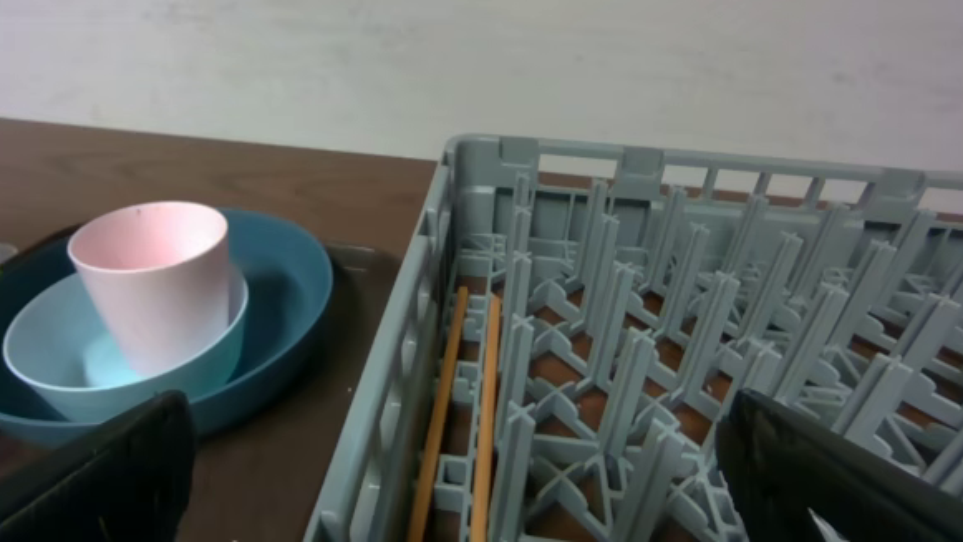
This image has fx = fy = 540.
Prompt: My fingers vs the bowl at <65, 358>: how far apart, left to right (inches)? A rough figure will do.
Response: Roughly 8 inches to the left for the bowl at <65, 358>.

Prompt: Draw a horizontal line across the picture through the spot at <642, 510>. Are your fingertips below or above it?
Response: The fingertips appear above the spot at <642, 510> in the picture.

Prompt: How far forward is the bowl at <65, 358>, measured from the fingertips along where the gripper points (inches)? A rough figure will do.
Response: 6 inches from the fingertips.

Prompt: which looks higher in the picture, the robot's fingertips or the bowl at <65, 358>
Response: In the picture, the bowl at <65, 358> appears higher than the robot's fingertips.

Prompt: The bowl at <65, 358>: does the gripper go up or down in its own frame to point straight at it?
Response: In the tool frame, the vertical direction toward the bowl at <65, 358> is down.

